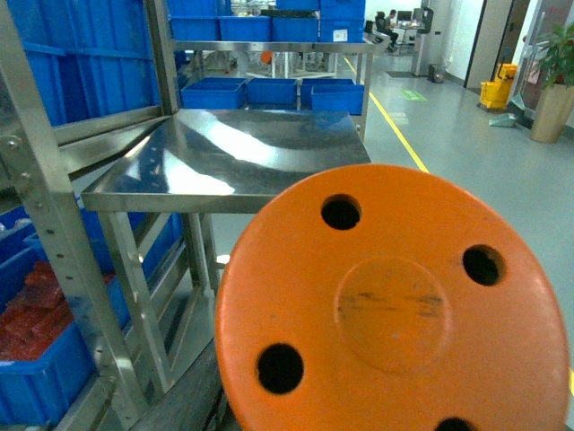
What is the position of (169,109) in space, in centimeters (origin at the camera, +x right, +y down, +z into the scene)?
(-38.2, -34.9, 110.5)

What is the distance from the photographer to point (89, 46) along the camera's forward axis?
803mm

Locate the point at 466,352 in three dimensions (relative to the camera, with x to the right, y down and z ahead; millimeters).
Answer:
(33, 25, 69)

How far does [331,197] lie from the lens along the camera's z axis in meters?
0.085

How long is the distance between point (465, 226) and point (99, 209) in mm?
675

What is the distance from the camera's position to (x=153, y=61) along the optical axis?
1.044m

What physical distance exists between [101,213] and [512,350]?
697 mm

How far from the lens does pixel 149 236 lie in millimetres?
794

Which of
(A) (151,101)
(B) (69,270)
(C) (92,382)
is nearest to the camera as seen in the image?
(B) (69,270)

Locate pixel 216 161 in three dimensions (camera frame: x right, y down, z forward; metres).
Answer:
(-0.168, -0.135, 0.779)

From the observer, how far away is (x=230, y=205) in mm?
638

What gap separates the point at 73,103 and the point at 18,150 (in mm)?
389

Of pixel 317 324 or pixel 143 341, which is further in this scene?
pixel 143 341

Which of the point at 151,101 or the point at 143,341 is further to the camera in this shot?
the point at 151,101

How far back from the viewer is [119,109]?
94.7 centimetres

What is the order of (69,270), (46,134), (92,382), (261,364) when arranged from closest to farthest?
(261,364) < (46,134) < (69,270) < (92,382)

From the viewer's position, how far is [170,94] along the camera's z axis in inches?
42.79

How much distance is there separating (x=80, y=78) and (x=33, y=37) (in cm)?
10.8

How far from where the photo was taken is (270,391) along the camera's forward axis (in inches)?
2.72

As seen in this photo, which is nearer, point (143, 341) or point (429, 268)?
point (429, 268)

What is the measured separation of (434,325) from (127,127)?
92.3 cm

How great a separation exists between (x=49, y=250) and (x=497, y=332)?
69.9cm

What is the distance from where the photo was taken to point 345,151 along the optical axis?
83.9 centimetres
